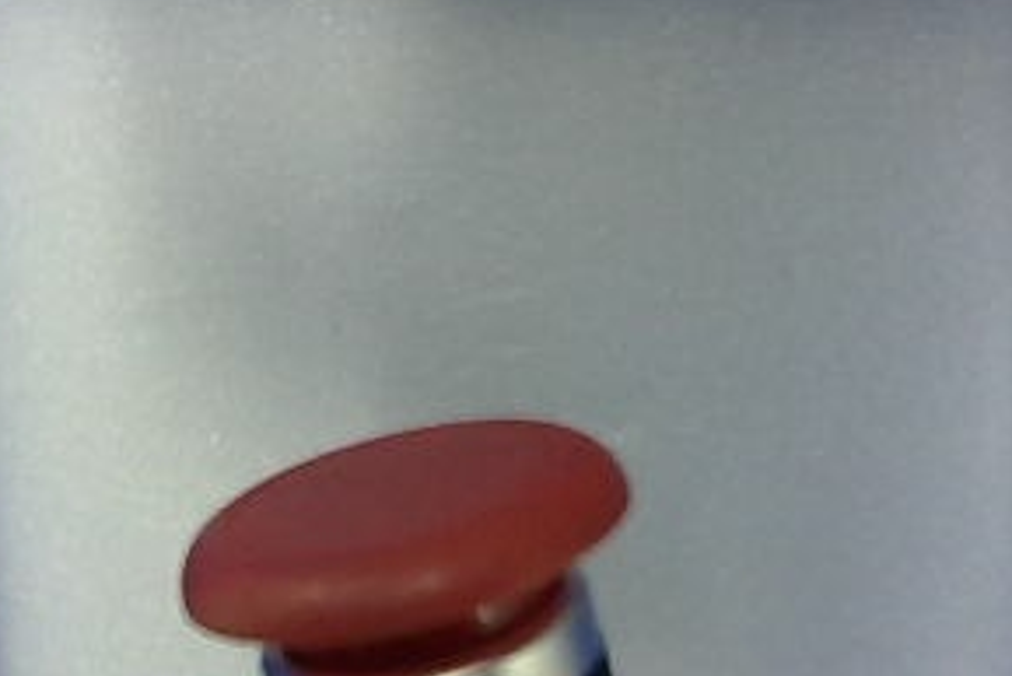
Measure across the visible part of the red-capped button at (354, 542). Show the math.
Real size ~ 4.0 cm
Endpoints: (187, 558), (619, 517)
Apparent size = sqrt((619 - 187)**2 + (558 - 517)**2) = 434 px
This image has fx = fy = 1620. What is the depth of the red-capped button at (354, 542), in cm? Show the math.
Depth = focal length * real size / apparent size = 1620 * 4.0 / 434 = 14.9 cm
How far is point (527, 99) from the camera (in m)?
0.245
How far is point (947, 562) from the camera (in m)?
0.256
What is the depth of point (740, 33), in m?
0.244
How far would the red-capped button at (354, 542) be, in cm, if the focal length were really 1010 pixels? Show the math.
Depth = focal length * real size / apparent size = 1010 * 4.0 / 434 = 9.3 cm
